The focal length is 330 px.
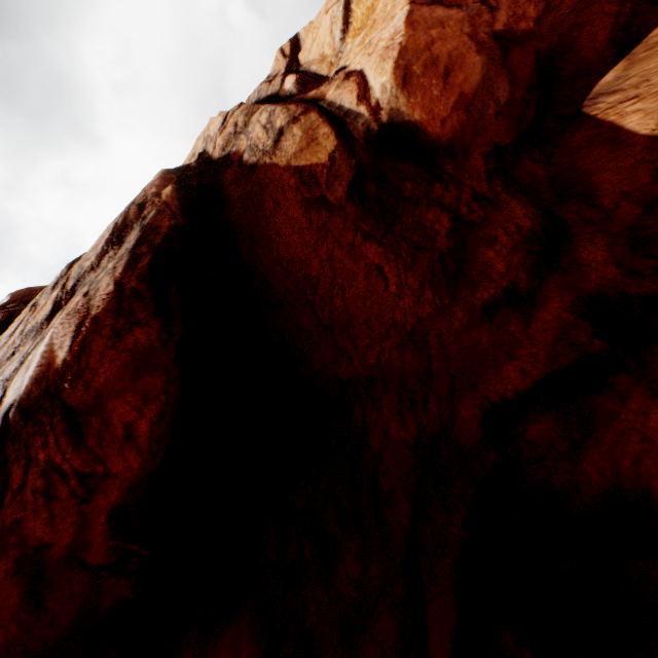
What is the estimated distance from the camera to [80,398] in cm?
305

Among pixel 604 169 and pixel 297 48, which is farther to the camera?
pixel 297 48

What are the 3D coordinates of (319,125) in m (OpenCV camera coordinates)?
(-0.13, -2.67, 4.33)

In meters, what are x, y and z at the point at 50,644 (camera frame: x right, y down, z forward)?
(-2.44, 2.76, 2.89)

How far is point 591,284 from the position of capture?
310 cm

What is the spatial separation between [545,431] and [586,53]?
417 cm

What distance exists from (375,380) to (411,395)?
41 cm

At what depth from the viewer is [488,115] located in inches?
151

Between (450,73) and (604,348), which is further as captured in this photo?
(450,73)

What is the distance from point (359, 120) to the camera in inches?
163

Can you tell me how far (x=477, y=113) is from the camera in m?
3.81

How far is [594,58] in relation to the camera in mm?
3602

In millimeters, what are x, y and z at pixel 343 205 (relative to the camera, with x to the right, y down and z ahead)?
(183, -1519, 4035)

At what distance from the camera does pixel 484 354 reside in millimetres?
3297

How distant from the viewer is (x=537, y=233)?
137 inches

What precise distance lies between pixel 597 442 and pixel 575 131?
3.21 meters

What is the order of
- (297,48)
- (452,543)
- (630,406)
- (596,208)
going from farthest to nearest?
1. (297,48)
2. (596,208)
3. (452,543)
4. (630,406)

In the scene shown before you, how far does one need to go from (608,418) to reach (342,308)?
253cm

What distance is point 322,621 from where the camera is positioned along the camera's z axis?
302 centimetres

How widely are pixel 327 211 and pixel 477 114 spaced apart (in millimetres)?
2038

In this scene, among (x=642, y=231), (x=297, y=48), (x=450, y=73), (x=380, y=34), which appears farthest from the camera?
(x=297, y=48)

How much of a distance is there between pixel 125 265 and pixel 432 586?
14.3ft

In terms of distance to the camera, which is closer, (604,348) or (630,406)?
(630,406)
